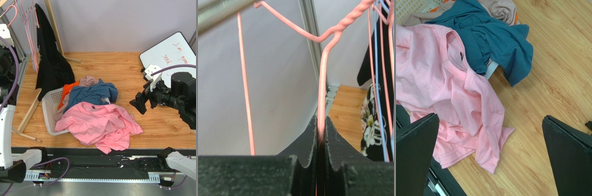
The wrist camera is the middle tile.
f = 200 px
Could you estimate how far pixel (373,103) is from the camera in centimeters? Tell me briefly.
Answer:
Roughly 45.8 cm.
If I'm looking through this camera, how far away is pixel (214,93) in centimeters? Tell me briefly.
Answer:
Approximately 36.5 cm.
Pick the nearer of pixel (348,63) and pixel (246,54). Tell me briefly.
Answer:
The closer one is pixel (246,54).
